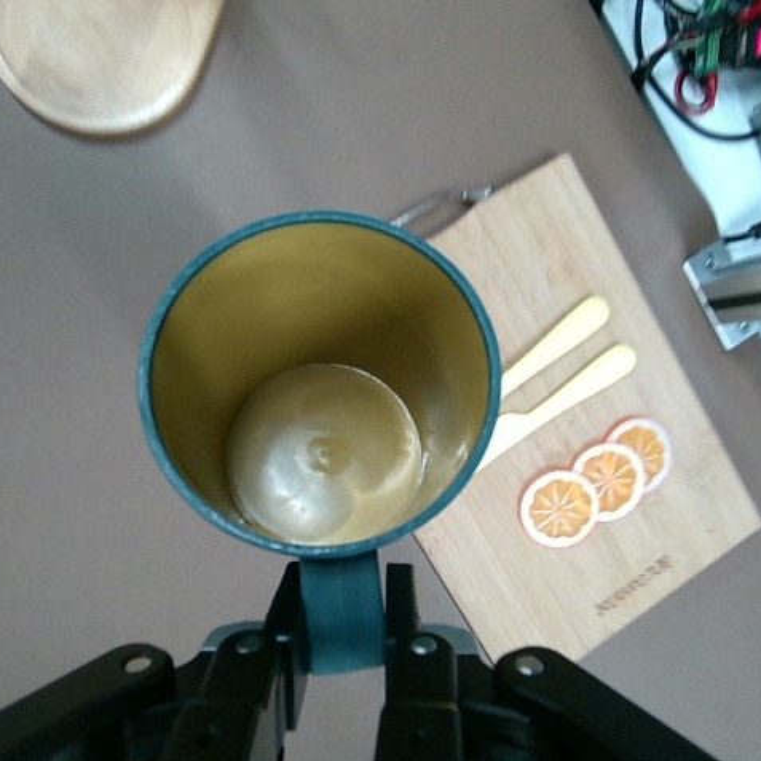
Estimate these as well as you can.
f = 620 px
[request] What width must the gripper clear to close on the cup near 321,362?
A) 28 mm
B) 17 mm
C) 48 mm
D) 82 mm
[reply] D) 82 mm
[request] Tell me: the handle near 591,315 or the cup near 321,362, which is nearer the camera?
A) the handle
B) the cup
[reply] B) the cup
